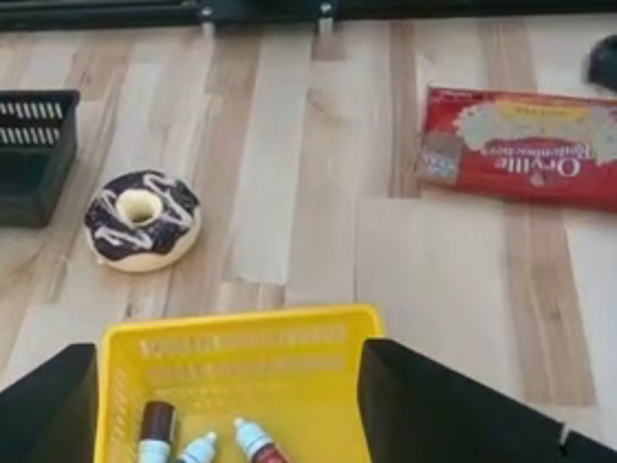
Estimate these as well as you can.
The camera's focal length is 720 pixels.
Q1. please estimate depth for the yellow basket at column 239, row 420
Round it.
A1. The depth is 41 centimeters.

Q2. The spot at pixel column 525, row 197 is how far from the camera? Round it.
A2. About 52 centimeters.

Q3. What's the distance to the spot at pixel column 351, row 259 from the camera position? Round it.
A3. Close to 50 centimeters.

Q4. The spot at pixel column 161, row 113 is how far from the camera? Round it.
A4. 60 centimeters, roughly.

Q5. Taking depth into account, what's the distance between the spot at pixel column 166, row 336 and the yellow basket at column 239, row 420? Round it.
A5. That's roughly 6 centimeters.

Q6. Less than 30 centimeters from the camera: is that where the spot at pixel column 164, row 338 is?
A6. no

